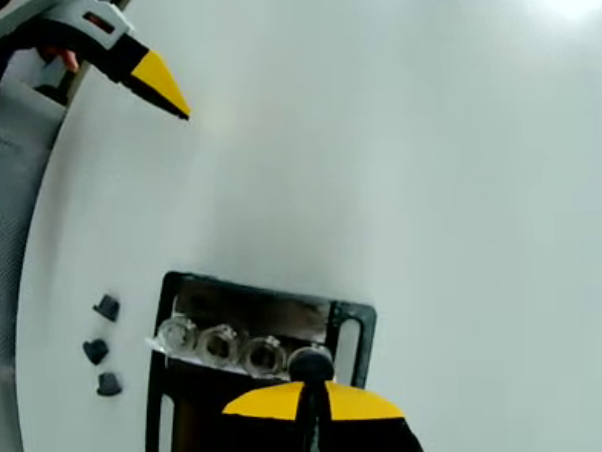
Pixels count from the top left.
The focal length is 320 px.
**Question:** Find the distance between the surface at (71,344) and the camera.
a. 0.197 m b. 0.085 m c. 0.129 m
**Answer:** a.

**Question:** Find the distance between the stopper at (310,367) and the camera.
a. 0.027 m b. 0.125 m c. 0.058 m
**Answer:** b.

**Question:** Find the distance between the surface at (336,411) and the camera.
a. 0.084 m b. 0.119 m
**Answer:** a.

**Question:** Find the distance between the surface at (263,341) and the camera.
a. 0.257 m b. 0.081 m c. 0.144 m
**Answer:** c.

